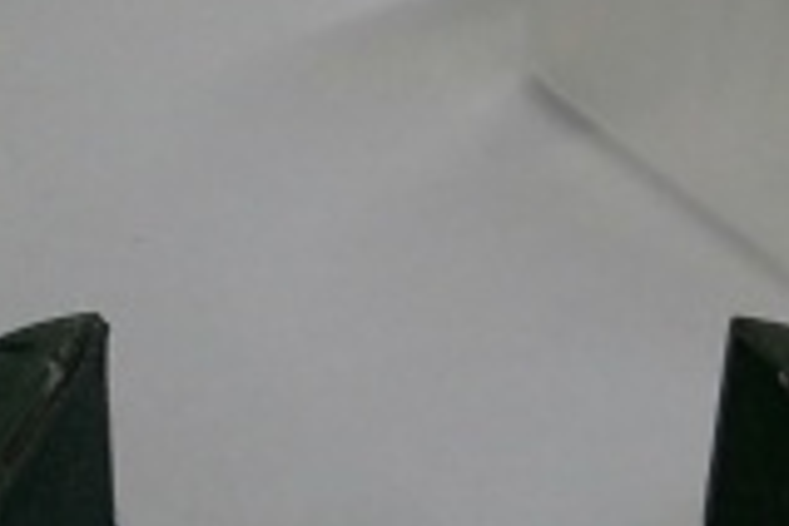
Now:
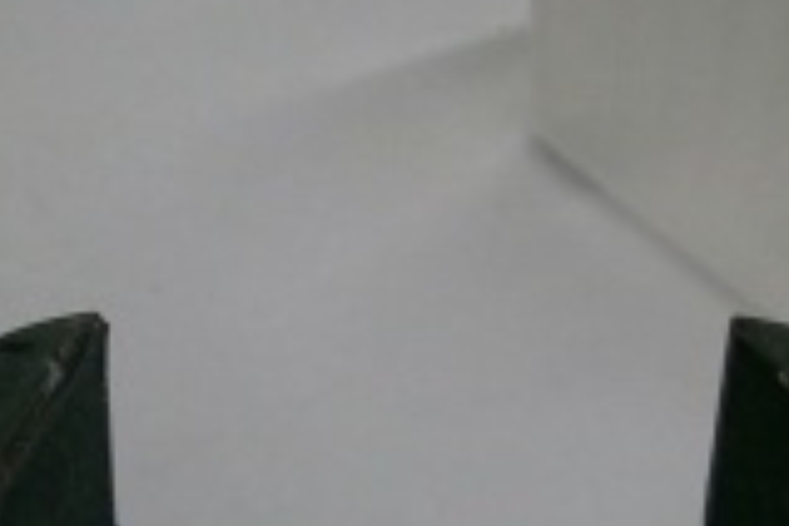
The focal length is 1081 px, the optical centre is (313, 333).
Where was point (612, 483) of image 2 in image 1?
[609, 437]
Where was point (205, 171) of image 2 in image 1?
[190, 120]
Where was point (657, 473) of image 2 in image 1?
[656, 426]
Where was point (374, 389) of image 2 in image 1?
[362, 343]
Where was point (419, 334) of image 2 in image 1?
[409, 286]
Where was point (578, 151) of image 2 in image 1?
[575, 92]
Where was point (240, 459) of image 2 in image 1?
[223, 417]
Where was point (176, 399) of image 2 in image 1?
[157, 356]
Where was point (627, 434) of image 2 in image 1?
[625, 386]
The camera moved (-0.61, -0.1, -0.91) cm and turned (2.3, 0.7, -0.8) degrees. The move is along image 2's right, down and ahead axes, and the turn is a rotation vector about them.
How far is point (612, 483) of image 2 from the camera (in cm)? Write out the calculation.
Match in image 1: (609, 437)
Lens distortion: small
Corrected for the turn = (609, 437) rotated by (-2.3, -0.7, 0.8) degrees = (594, 485)
Parallax in x = 594 - 612 = -18 px
Pixels from centre = 594 - 313 = 281 px
Depth = (focal length * move right - pixels from centre * move ahead) / parallax = (1081 * (-0.61) - 281 * (-0.91)) / (-18) = (-659.41 - (-255.71)) / (-18) = -403.7 / (-18) = 22.4 cm
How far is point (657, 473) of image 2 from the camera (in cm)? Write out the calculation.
Match in image 1: (656, 426)
Lens distortion: small
Corrected for the turn = (656, 426) rotated by (-2.3, -0.7, 0.8) degrees = (641, 474)
Parallax in x = 641 - 657 = -16 px
Pixels from centre = 641 - 313 = 328 px
Depth = (focal length * move right - pixels from centre * move ahead) / parallax = (1081 * (-0.61) - 328 * (-0.91)) / (-16) = (-659.41 - (-298.48)) / (-16) = -360.93 / (-16) = 22.6 cm
